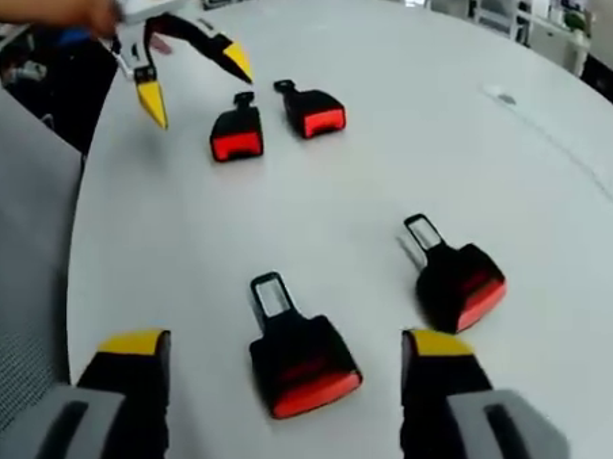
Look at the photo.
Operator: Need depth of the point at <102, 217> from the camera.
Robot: I'd estimate 9.2 inches.
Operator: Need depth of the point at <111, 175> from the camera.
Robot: I'd estimate 10.9 inches.
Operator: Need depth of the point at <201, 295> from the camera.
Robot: I'd estimate 7.2 inches.
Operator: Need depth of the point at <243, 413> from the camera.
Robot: I'd estimate 5.3 inches.
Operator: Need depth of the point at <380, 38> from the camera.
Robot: I'd estimate 20.5 inches.
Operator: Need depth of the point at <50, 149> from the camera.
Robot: I'd estimate 9.9 inches.
